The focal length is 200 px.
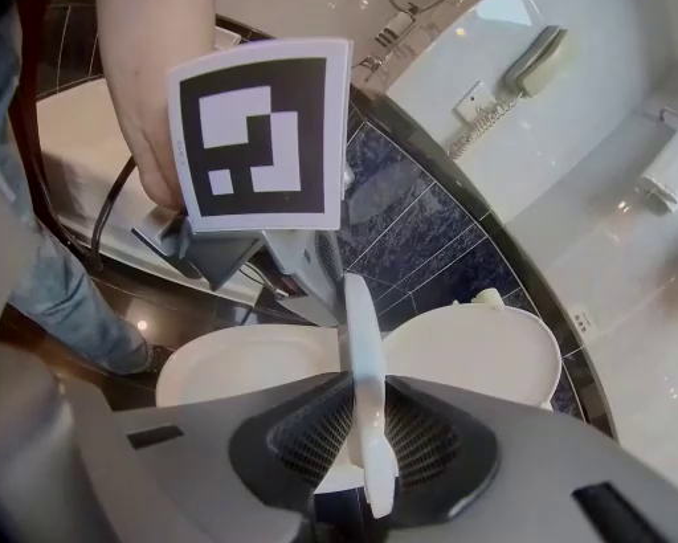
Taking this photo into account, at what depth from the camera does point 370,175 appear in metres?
0.444

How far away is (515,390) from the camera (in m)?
0.257

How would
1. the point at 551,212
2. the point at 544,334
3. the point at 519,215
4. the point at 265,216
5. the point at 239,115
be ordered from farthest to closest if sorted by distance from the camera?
the point at 519,215 → the point at 551,212 → the point at 544,334 → the point at 265,216 → the point at 239,115

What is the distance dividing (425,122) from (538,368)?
1.808 ft

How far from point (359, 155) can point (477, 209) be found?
392mm

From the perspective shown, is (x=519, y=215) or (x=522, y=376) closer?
(x=522, y=376)

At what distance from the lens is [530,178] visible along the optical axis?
1.325 feet

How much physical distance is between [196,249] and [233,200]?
38 millimetres

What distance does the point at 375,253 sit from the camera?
25.68 inches

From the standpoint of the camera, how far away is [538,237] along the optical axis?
428mm

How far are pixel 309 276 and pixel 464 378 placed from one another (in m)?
0.423

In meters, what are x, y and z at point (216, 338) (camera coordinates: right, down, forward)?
(-0.296, 0.156, 0.439)

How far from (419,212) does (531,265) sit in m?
0.384

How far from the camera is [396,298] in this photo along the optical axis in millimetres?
883

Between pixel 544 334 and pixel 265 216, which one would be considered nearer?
pixel 265 216

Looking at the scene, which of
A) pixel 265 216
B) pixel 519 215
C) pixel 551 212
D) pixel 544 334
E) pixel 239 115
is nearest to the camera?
pixel 239 115

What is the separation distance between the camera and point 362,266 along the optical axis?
0.699 metres

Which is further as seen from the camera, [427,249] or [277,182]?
[427,249]

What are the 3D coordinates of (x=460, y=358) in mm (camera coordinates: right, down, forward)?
(264, 195, 372)

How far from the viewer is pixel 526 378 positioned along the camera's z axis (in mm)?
252

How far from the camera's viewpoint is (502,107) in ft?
0.852

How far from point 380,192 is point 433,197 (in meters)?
0.150

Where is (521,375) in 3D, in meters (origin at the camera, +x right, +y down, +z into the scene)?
(0.343, 0.203, 0.262)
